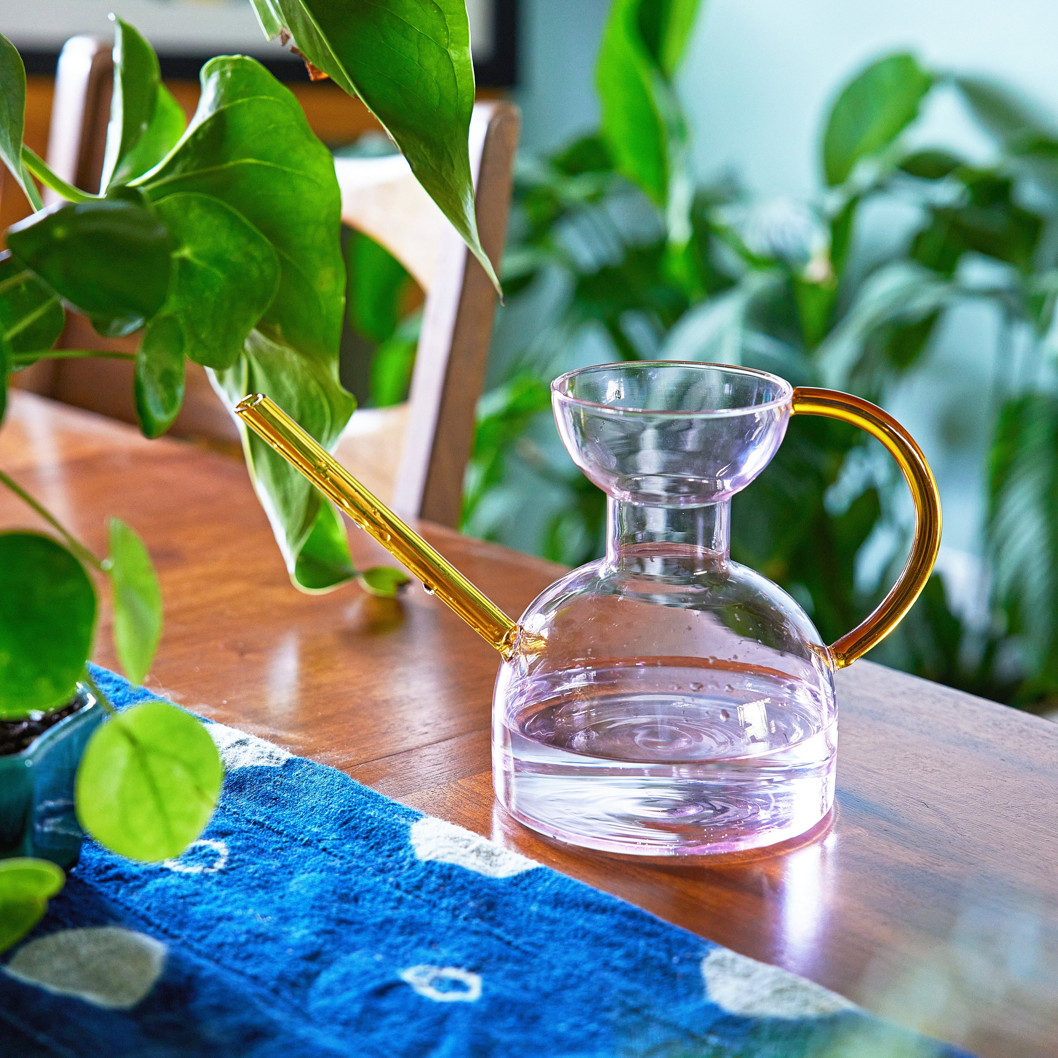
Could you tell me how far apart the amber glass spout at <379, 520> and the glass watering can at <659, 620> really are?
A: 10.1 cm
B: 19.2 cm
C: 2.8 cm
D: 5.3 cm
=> A
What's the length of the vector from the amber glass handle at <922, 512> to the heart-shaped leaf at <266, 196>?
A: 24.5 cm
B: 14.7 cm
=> A
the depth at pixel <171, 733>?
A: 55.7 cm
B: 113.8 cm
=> A
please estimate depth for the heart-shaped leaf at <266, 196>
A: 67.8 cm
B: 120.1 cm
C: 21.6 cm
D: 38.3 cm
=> A
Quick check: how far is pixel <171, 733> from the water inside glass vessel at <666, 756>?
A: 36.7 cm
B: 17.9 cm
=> B
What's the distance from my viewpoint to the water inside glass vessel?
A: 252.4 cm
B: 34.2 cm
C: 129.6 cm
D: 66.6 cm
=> D
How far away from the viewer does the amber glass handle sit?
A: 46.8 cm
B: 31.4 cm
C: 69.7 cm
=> C
